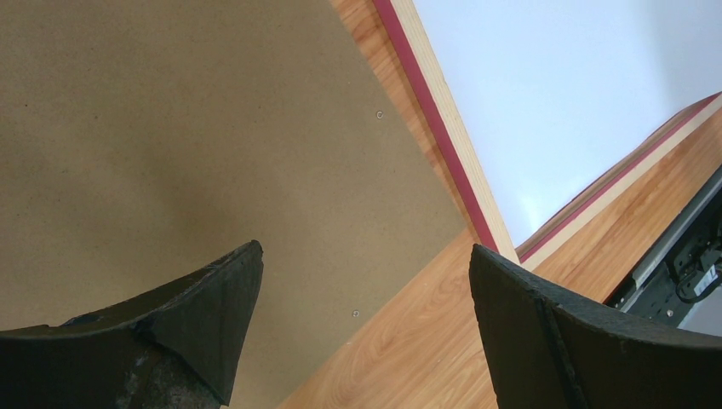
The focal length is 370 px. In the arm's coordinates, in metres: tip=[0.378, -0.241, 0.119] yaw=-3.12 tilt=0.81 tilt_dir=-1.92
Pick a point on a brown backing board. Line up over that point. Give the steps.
Brown backing board: at (197, 140)
Spot straight below the gripper: (307, 211)
Error right in the image: about -0.066 m
Error up in the image: about 0.045 m
Image right, in the arm's axes = (cos(yaw), sin(yaw)) = (cos(-3.12), sin(-3.12)) = (-1.000, -0.022)
Image up, in the arm's axes = (-sin(yaw), cos(yaw)) = (0.022, -1.000)
Move = error right * image right + error up * image up = -0.066 * (-1.000, -0.022) + 0.045 * (0.022, -1.000) = (0.067, -0.044) m
New position = tip + move = (0.378, -0.241) + (0.067, -0.044) = (0.445, -0.285) m
Length of the move = sqrt(0.067^2 + (-0.044)^2) = 0.080 m
Lined up already (within 0.02 m)? 0.080 >= 0.02, so no
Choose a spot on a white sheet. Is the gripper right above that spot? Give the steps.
White sheet: at (572, 72)
Spot straight below the gripper: (307, 211)
Error right in the image: about 0.229 m
Error up in the image: about 0.110 m
Image right, in the arm's axes = (cos(yaw), sin(yaw)) = (cos(-3.12), sin(-3.12)) = (-1.000, -0.022)
Image up, in the arm's axes = (-sin(yaw), cos(yaw)) = (0.022, -1.000)
Move = error right * image right + error up * image up = 0.229 * (-1.000, -0.022) + 0.110 * (0.022, -1.000) = (-0.227, -0.115) m
New position = tip + move = (0.378, -0.241) + (-0.227, -0.115) = (0.151, -0.356) m
Length of the move = sqrt((-0.227)^2 + (-0.115)^2) = 0.254 m
Lined up (within 0.02 m)? 0.254 >= 0.02, so no
